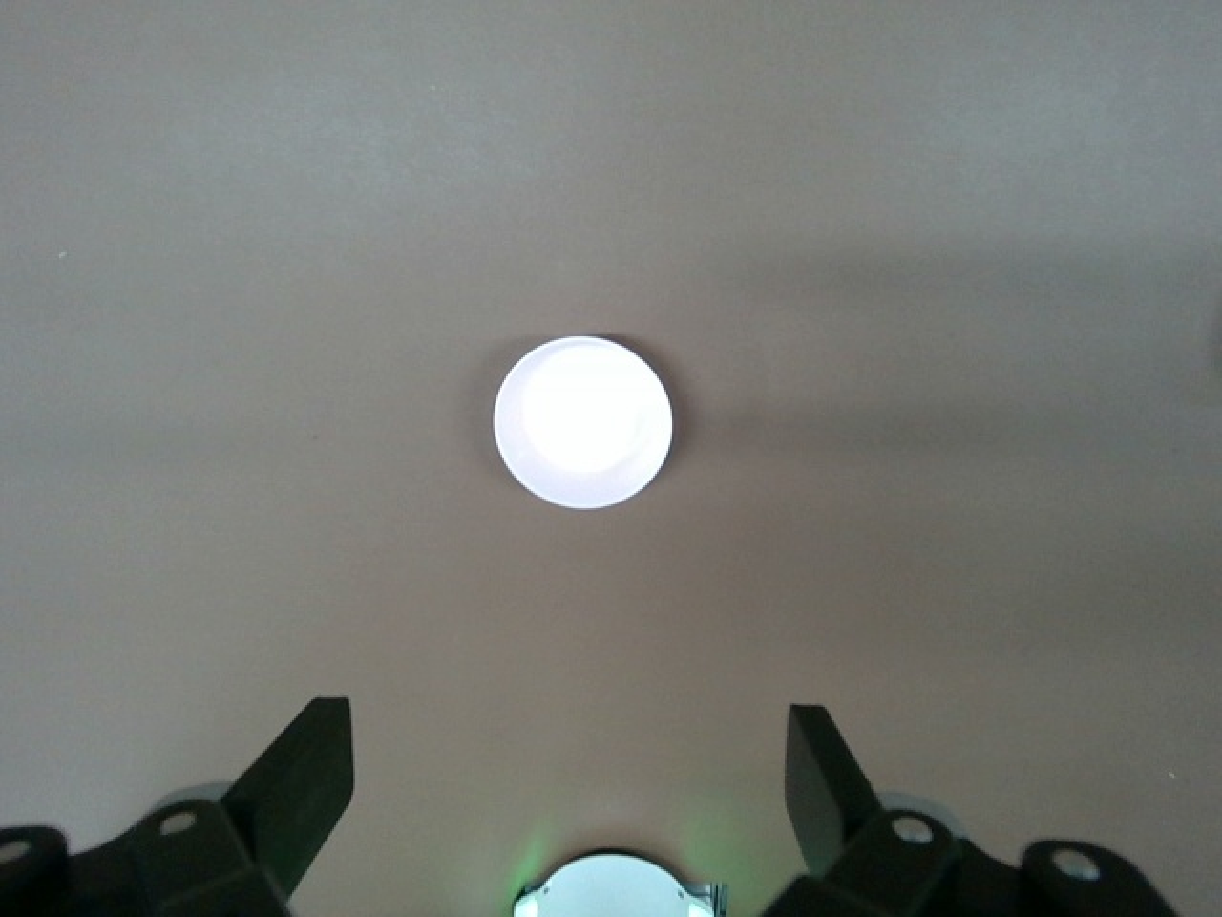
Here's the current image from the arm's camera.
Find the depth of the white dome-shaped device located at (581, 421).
Around 54 centimeters
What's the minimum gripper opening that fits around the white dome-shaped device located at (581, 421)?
Around 12 centimeters
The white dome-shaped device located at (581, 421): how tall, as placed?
Around 3 centimeters
